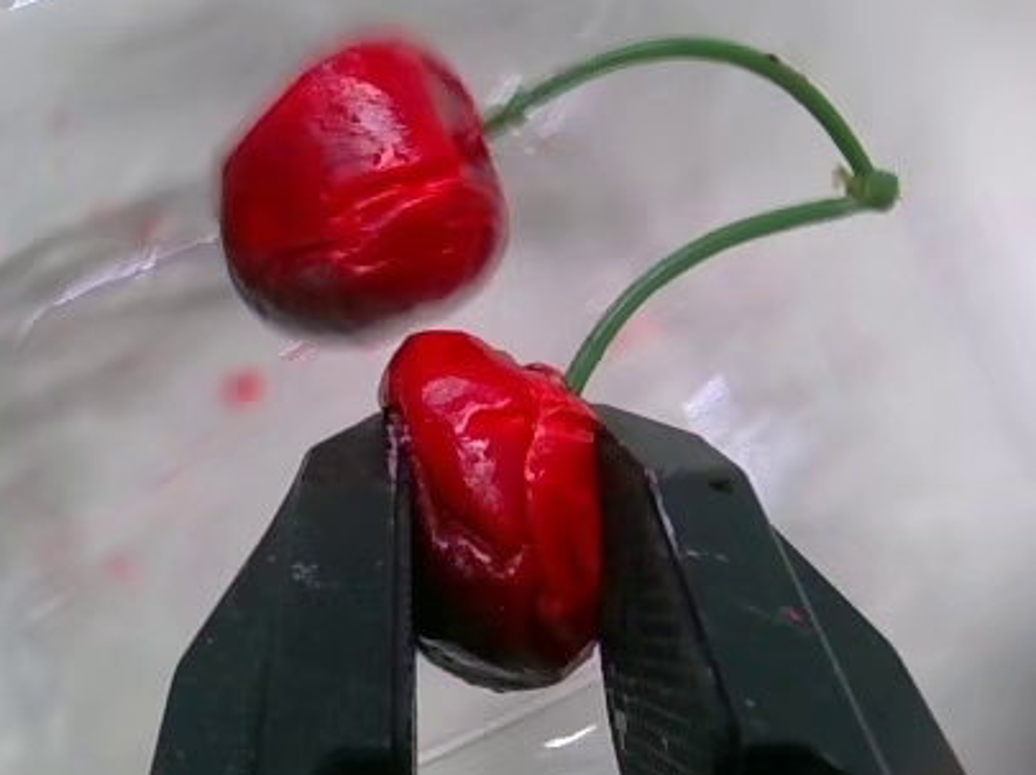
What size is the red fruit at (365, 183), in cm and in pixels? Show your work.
Physical size ≈ 2.8 cm
Edge pixels: (222, 226), (484, 148)
Apparent size = √((484 - 222)² + (226 - 148)²) = 273 px
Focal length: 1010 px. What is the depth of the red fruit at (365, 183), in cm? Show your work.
Depth = focal length × physical size / apparent size = 1010 × 2.8 / 273 = 10.4 cm
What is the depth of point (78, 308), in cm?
18.6
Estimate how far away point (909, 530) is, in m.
0.187
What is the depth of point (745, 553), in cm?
7.0
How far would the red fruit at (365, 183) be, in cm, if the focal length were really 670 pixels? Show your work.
Depth = focal length × physical size / apparent size = 670 × 2.8 / 273 = 6.9 cm
